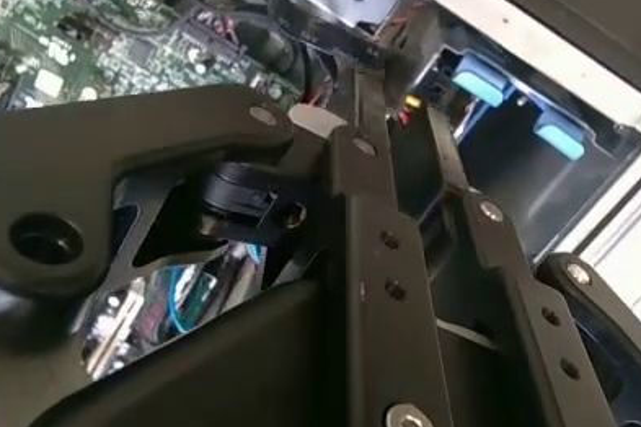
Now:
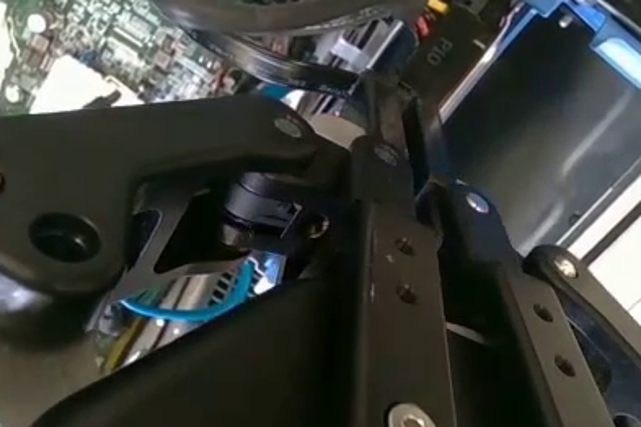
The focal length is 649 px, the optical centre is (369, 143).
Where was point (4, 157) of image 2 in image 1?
on the gripper
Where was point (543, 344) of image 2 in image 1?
on the gripper
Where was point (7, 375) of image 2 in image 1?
on the gripper
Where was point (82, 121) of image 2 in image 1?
on the gripper
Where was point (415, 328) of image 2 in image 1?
on the gripper
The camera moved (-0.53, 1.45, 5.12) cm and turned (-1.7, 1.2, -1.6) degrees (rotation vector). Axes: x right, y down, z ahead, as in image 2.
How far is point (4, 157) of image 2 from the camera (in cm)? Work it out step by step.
Match in image 1: it moves with the camera, so can't triangulate
Depth by eye ≈ 7.6 cm
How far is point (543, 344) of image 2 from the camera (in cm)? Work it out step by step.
Match in image 1: it moves with the camera, so can't triangulate
Depth by eye ≈ 8.7 cm
